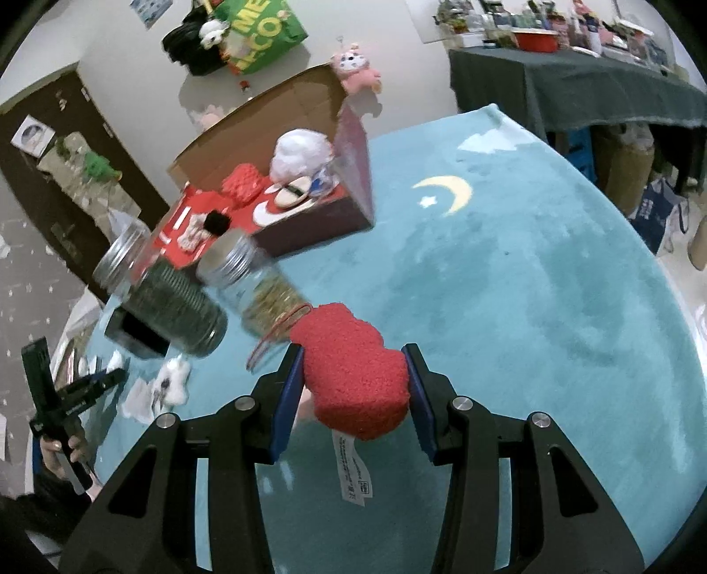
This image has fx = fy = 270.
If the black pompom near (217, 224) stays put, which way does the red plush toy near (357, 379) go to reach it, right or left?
Left
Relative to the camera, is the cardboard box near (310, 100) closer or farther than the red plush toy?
Farther
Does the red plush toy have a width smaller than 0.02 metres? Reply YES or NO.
NO
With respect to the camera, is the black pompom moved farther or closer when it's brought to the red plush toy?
Closer
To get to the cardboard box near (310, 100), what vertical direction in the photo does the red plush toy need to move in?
Up
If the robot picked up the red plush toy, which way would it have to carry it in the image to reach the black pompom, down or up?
Up
